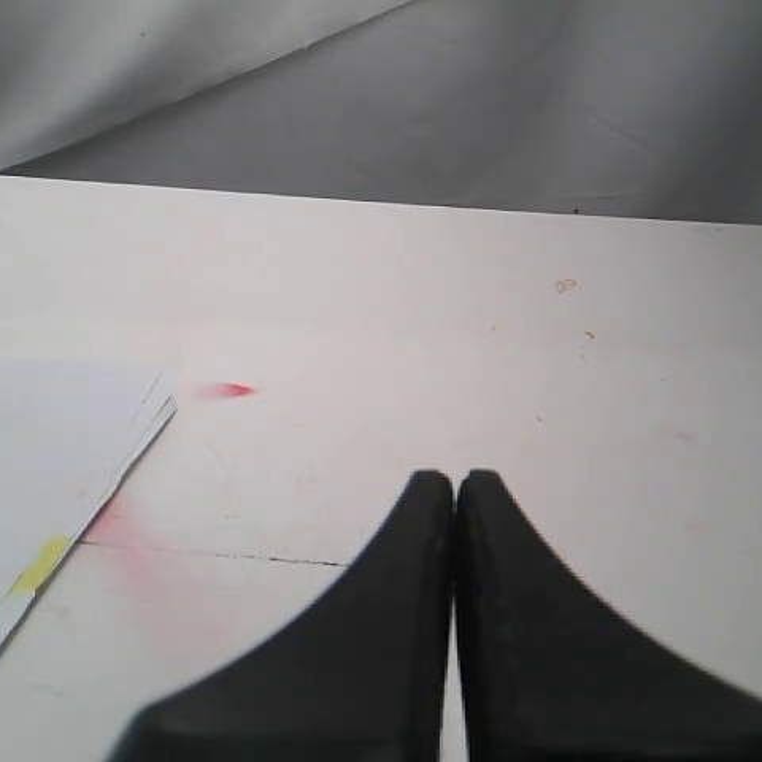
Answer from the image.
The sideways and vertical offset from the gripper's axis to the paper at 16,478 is 0.200 metres left and 0.113 metres down.
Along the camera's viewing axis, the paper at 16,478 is 0.372 metres out.
